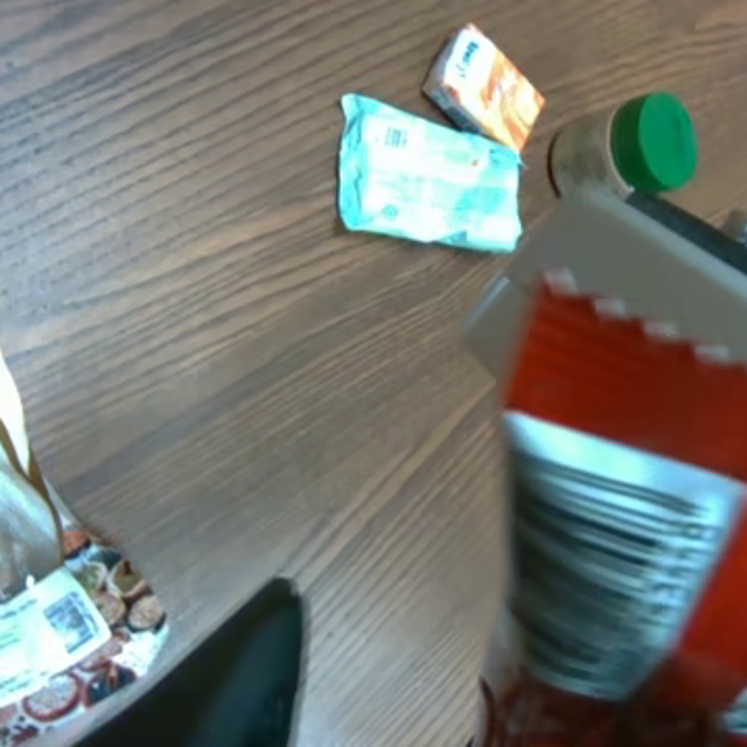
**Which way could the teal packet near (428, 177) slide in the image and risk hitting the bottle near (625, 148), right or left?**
right

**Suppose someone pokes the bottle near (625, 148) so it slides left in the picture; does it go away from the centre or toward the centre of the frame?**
toward the centre

